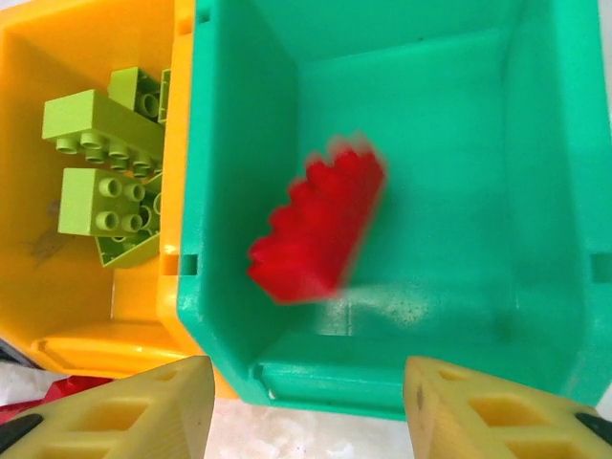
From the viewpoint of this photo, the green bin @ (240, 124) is 0.15m away.
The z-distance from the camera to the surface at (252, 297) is 0.15m.
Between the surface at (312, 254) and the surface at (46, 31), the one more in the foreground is the surface at (312, 254).
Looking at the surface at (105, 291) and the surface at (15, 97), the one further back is the surface at (105, 291).
